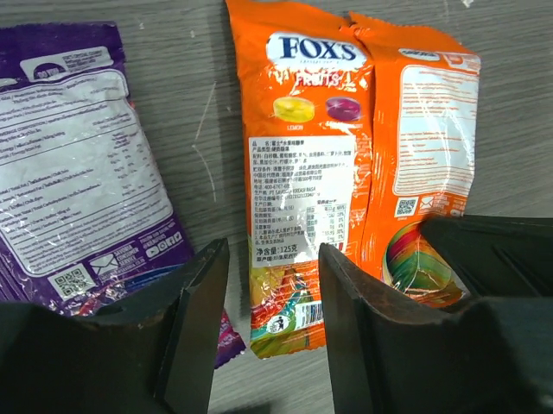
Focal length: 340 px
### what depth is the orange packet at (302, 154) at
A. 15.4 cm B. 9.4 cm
A

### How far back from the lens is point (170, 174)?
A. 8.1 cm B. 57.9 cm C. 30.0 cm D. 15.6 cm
D

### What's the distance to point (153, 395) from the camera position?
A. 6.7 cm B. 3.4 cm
A

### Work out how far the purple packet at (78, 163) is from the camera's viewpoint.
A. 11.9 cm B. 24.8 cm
A

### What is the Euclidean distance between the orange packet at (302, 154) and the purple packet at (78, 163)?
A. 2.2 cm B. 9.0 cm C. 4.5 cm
B

